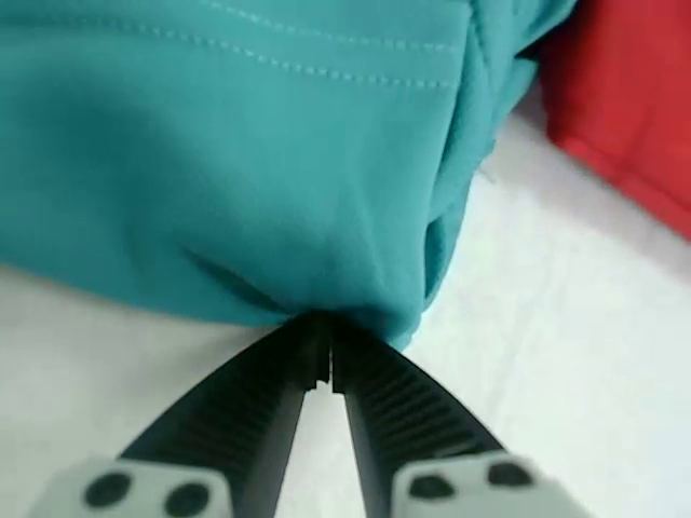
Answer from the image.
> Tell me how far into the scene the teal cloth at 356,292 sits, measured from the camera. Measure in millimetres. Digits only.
111
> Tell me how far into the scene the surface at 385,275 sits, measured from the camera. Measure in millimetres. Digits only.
110
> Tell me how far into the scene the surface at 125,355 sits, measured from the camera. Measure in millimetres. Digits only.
116
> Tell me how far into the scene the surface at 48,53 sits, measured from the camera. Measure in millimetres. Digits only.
100
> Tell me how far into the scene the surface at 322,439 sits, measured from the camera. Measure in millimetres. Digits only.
126
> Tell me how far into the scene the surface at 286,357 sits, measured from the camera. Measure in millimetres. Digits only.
107
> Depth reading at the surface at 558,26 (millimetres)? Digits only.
102
